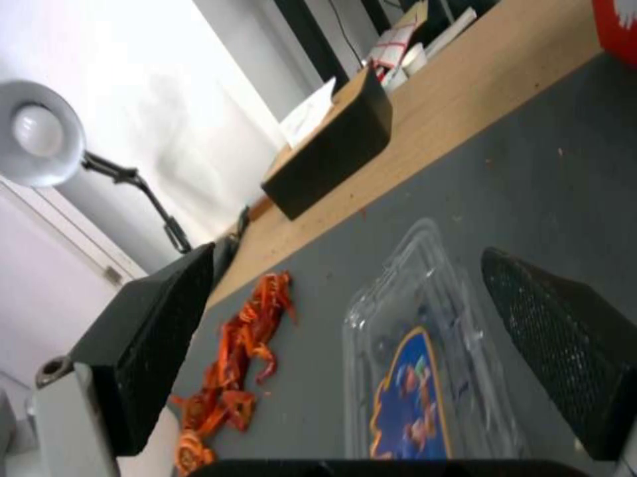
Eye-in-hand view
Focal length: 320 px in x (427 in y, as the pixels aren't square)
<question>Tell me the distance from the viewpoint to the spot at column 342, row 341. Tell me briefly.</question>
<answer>Looks like 33.2 cm.</answer>
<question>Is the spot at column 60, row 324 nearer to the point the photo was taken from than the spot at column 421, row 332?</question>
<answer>No</answer>
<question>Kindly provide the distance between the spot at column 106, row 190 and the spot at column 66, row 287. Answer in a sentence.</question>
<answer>I'd say 23.7 cm.</answer>
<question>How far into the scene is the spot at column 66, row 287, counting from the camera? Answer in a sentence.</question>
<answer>It's about 84.0 cm away.</answer>
